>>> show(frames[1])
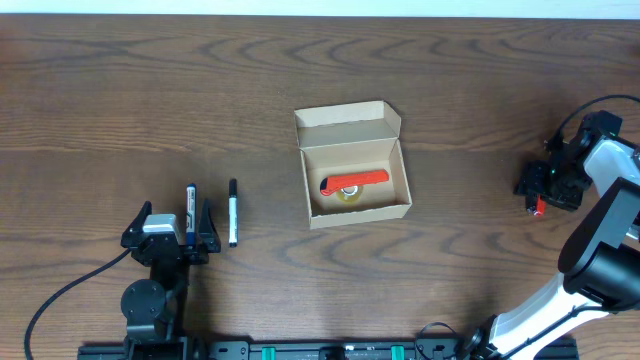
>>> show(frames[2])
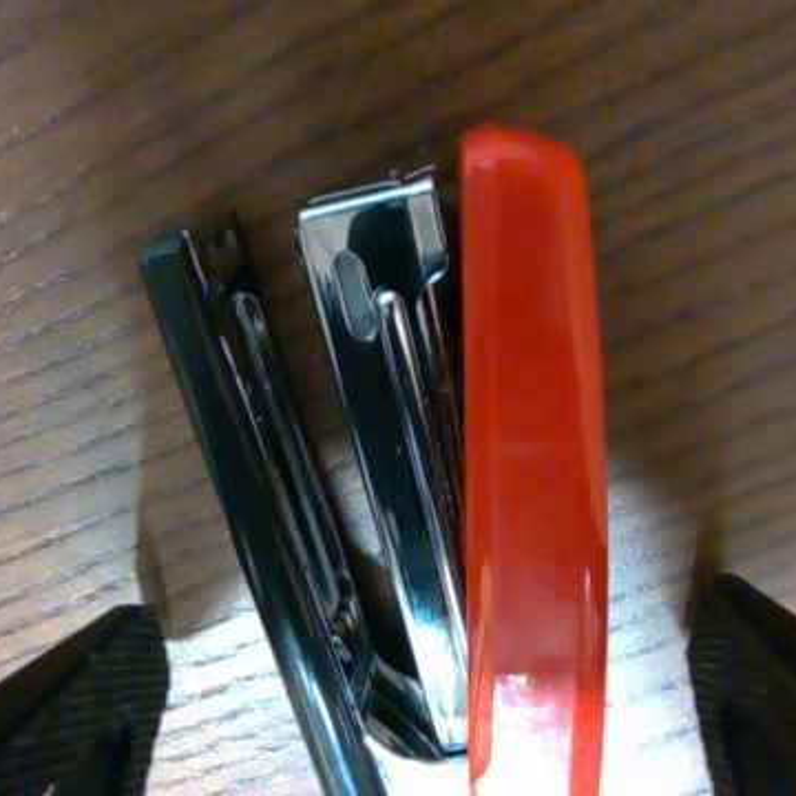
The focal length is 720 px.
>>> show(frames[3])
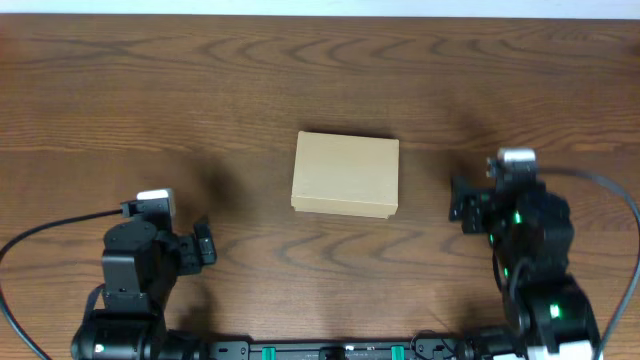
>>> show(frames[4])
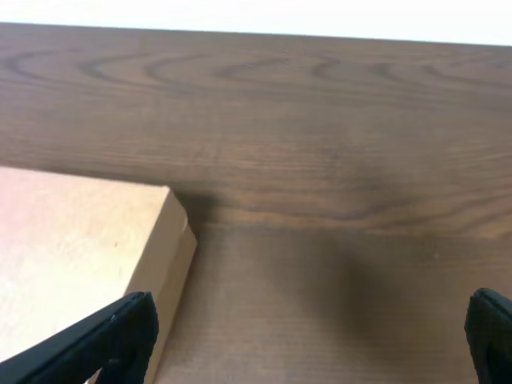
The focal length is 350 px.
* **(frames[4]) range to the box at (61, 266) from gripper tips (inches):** 7.9
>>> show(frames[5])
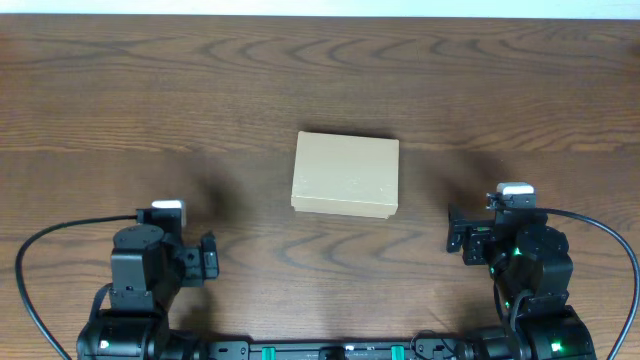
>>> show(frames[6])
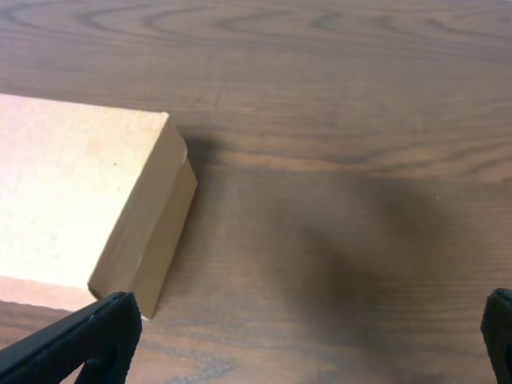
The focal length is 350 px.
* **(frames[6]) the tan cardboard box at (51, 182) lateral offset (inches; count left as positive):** +6.4
